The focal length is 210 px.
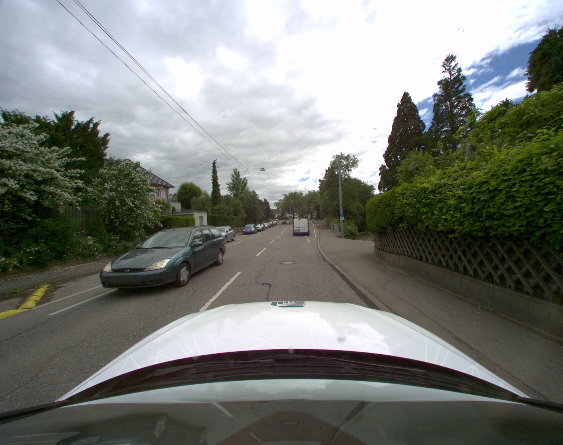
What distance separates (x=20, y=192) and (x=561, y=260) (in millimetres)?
12940

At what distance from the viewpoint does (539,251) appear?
8.30 feet

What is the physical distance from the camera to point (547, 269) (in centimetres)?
243

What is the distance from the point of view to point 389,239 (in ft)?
21.2

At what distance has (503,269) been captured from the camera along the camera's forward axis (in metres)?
2.96

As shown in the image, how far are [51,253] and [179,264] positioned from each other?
259 inches

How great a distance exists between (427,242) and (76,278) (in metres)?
9.74

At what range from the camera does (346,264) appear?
21.8 feet

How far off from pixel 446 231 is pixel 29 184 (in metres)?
12.5

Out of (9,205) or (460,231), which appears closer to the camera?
(460,231)

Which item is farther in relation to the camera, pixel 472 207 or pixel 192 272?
pixel 192 272

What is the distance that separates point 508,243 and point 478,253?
1.70ft

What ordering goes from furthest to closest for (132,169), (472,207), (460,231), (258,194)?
1. (258,194)
2. (132,169)
3. (460,231)
4. (472,207)

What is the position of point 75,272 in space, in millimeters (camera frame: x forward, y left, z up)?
(7072, 7046, -1709)

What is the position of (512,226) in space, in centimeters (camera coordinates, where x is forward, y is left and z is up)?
(264, -285, -7)

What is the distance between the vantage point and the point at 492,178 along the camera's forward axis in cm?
283

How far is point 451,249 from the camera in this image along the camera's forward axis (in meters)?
3.96

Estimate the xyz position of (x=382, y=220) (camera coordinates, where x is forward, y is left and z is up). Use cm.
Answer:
(632, -292, 4)

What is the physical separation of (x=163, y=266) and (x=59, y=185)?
23.3 feet

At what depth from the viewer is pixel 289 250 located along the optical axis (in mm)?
11254

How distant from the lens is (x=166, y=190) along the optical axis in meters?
34.6

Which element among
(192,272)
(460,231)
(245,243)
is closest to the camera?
(460,231)

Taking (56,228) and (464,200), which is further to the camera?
(56,228)
